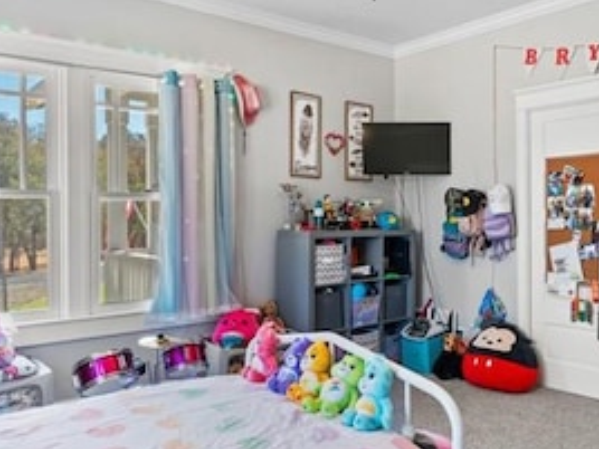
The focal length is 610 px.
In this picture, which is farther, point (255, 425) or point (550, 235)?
point (550, 235)

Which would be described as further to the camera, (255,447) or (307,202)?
(307,202)

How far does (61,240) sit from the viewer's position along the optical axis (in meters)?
3.57

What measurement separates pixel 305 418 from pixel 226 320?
212 cm

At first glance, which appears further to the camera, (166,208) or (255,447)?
(166,208)

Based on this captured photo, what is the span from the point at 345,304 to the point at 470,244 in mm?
1073

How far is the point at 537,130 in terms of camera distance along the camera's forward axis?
13.5 feet

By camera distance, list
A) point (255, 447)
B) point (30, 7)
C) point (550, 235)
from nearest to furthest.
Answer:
point (255, 447), point (30, 7), point (550, 235)

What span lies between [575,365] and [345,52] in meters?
2.86

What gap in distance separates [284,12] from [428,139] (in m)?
1.41

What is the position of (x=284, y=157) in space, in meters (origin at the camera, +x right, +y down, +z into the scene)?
(-0.08, -0.48, 4.41)

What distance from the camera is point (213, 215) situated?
3959mm

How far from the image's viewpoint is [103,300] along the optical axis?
3.73 metres

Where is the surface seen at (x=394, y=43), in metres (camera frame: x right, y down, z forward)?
(0.81, -1.49, 4.96)

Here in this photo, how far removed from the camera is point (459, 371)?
14.3 ft

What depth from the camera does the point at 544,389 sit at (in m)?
4.06

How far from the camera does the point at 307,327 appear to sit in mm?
4056

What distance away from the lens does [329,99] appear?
466cm

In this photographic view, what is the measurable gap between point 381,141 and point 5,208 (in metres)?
2.58

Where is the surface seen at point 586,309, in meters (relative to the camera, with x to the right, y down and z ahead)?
(1.92, 0.57, 3.88)

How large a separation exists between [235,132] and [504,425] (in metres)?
2.49

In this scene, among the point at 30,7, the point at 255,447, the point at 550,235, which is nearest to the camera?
the point at 255,447

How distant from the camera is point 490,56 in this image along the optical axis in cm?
435
